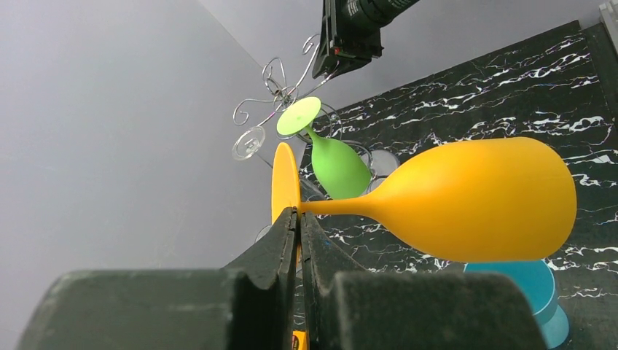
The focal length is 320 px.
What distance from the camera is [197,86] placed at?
772 mm

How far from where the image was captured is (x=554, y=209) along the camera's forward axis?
16.1 centimetres

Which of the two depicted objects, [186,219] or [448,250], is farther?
[186,219]

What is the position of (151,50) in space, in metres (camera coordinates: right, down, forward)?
(-0.337, -0.283, 0.695)

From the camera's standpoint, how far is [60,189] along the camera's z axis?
20.91 inches

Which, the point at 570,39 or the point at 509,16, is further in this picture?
the point at 509,16

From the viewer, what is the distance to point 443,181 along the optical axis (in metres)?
0.17

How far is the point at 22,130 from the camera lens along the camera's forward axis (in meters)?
0.50

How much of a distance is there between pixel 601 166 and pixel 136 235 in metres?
0.80

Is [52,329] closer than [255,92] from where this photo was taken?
Yes

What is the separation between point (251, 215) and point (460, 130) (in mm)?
538

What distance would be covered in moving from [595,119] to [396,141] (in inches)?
14.40

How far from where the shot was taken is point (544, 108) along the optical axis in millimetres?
584

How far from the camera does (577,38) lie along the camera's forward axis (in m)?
0.62

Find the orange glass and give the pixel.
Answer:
(474, 196)

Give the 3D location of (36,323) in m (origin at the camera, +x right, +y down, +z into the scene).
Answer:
(-0.026, 0.014, 0.030)

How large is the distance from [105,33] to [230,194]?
0.43 m

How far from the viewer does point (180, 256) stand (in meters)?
0.66
